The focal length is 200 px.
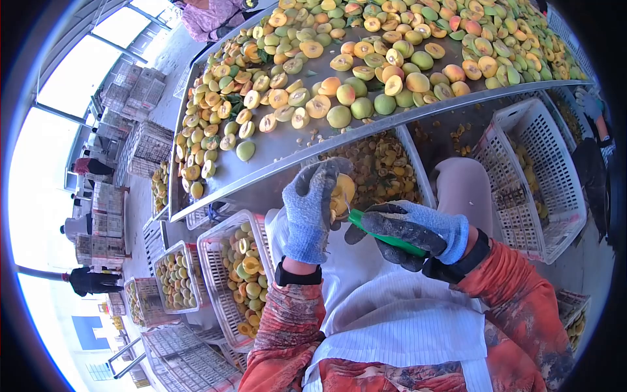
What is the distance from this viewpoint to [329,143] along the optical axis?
0.430 m

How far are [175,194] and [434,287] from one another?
3.110 feet

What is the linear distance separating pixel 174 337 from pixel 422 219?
3.820ft

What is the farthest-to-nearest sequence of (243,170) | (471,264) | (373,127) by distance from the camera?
(243,170) > (373,127) > (471,264)

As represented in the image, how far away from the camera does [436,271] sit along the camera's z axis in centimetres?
23.5

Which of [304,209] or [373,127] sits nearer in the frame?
[304,209]

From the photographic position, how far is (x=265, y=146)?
1.886ft

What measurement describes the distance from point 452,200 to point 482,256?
0.198m

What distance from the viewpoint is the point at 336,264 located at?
42.8 centimetres

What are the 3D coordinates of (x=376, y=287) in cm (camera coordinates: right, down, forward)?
(10.9, 15.6, 32.7)

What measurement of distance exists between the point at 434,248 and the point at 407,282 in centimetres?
13.2

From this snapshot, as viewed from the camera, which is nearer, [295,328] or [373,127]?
[295,328]

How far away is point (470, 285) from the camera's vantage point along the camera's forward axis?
20.3 centimetres

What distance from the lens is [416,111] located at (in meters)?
0.367

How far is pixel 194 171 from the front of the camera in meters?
0.675

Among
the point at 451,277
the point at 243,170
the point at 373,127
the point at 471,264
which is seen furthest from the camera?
the point at 243,170

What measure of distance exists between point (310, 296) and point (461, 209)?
0.317 meters

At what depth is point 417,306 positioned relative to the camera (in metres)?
0.244

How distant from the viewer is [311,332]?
26.1 centimetres

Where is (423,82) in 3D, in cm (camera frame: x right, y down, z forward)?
(25.3, -27.9, 36.2)

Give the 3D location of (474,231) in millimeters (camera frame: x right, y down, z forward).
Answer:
(201, 39, 194)

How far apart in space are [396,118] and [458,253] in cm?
30.6
